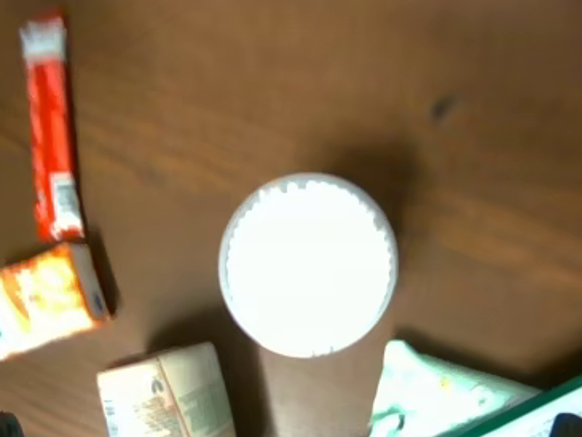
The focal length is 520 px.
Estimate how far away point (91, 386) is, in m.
0.34
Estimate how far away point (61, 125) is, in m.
0.34
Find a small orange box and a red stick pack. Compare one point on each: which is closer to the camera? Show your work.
Small orange box: pixel (40, 294), depth ≈ 31.3 cm
Red stick pack: pixel (45, 34), depth ≈ 34.9 cm
Compare the depths: 31.3 < 34.9
Closer to the camera: small orange box
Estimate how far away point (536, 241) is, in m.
0.29
